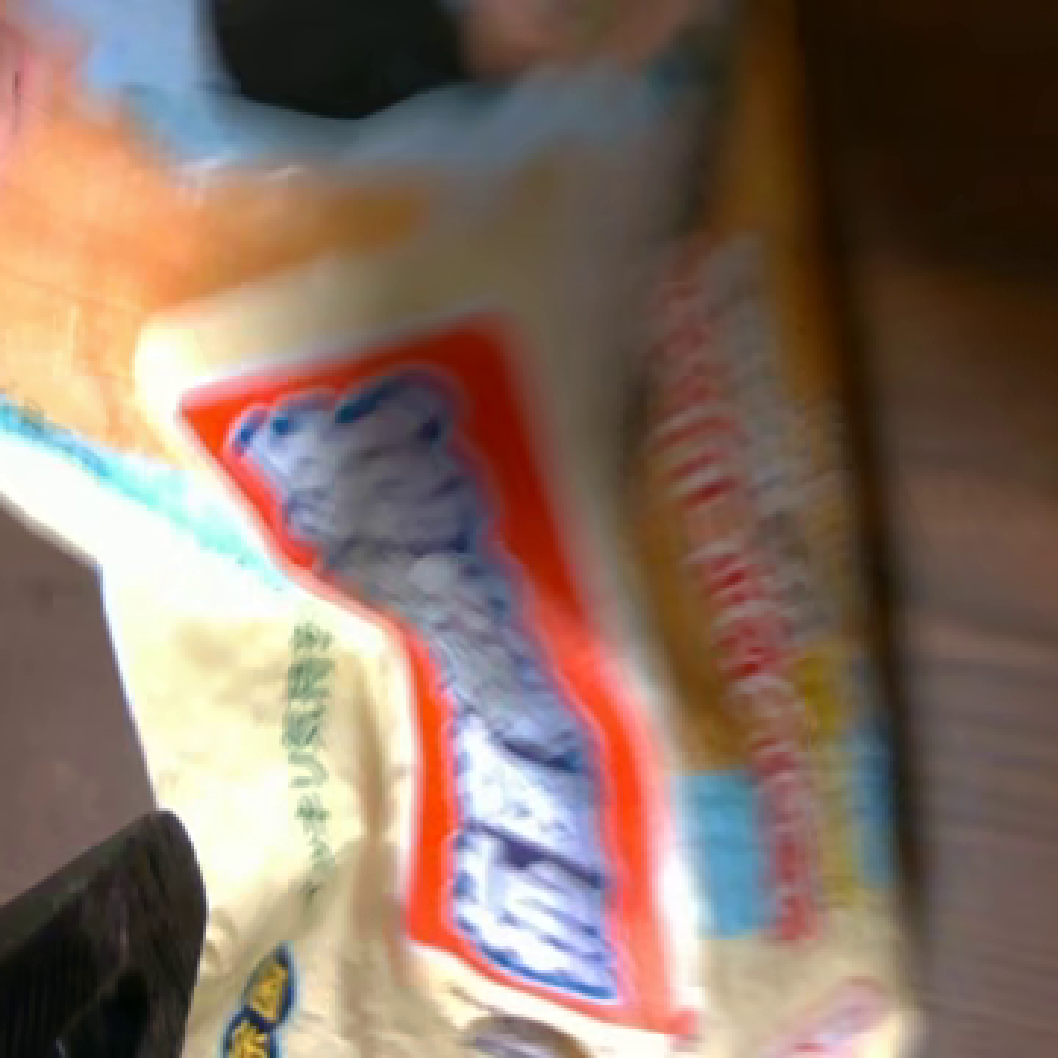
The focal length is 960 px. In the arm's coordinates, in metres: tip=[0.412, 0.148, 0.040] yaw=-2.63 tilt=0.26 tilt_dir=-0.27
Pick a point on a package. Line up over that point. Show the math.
Package: pixel (392, 380)
Going straight down, the gripper lands at: (622, 829)
Offset right in the image ≈ -0.021 m
Offset up in the image ≈ 0.048 m
Image right, in the arm's axes = (cos(yaw), sin(yaw)) = (cos(-2.63), sin(-2.63)) = (-0.872, -0.490)
Image up, in the arm's axes = (-sin(yaw), cos(yaw)) = (0.490, -0.872)
Move = offset right × image right + offset up × image up = -0.021 × (-0.872, -0.490) + 0.048 × (0.490, -0.872) = (0.042, -0.032) m
Target = tip + move = (0.412, 0.148) + (0.042, -0.032) = (0.454, 0.116) m
Distance to move = √(0.042² + (-0.032)²) = 0.053 m
Lined up already (within 0.02 m)? 0.053 ≥ 0.02, so no
